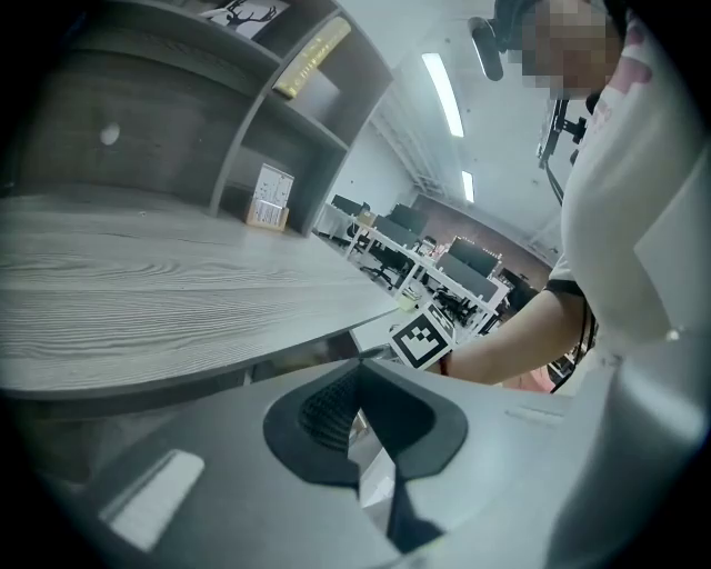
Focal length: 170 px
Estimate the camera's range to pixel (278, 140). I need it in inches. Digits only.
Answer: 14.1
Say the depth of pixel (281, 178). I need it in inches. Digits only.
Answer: 14.2
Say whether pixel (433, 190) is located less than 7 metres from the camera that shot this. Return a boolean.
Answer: true
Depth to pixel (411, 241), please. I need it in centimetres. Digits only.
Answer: 234.0
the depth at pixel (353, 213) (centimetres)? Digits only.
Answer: 298.4
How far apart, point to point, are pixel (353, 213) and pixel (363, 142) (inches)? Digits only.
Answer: 65.3
